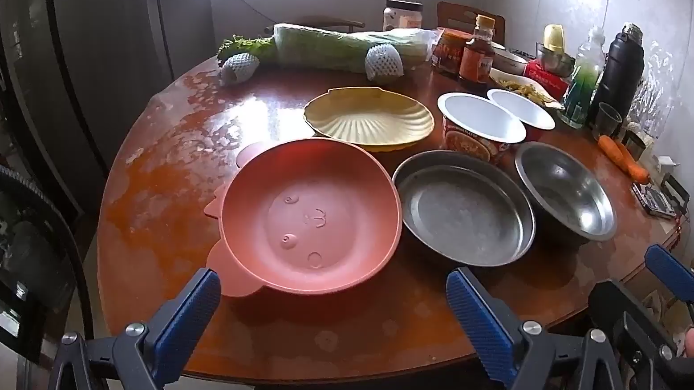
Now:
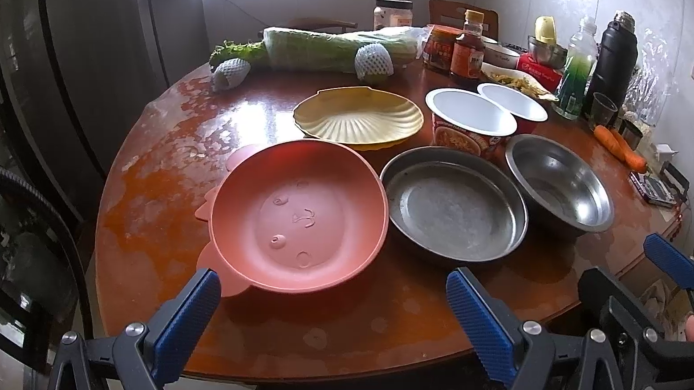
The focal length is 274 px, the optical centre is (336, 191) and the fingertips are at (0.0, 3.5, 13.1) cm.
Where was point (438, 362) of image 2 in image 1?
[446, 365]
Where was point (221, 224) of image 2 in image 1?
[231, 221]
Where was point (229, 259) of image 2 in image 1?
[239, 257]
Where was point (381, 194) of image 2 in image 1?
[394, 196]
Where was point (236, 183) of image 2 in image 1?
[246, 180]
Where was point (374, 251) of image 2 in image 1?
[388, 253]
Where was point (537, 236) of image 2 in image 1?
[543, 243]
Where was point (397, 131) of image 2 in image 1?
[408, 134]
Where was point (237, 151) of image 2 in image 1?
[247, 147]
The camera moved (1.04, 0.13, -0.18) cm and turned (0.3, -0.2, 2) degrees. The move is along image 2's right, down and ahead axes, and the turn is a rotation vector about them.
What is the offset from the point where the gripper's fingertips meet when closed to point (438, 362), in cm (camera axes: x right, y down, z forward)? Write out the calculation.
In image 1: (446, 365)
Lens distortion: too large to triangulate
Depth by eye ≈ 14.1 cm
Right of the camera ≈ 6.5 cm
Down from the camera ≈ 11.0 cm
Offset = (right, down, depth) - fingertips = (6.5, 11.0, 14.1) - (0.0, 3.5, 13.1) = (6.5, 7.5, 1.0) cm
Would the fingertips close on that exact spot? no
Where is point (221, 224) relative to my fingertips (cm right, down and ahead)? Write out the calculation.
In image 1: (231, 221)
Lens distortion: too large to triangulate
Depth by eye ≈ 19.1 cm
Right of the camera ≈ -8.6 cm
Down from the camera ≈ 2.5 cm
Offset = (right, down, depth) - fingertips = (-8.6, 2.5, 19.1) - (0.0, 3.5, 13.1) = (-8.6, -1.0, 6.0) cm
Would the fingertips close on that exact spot? no
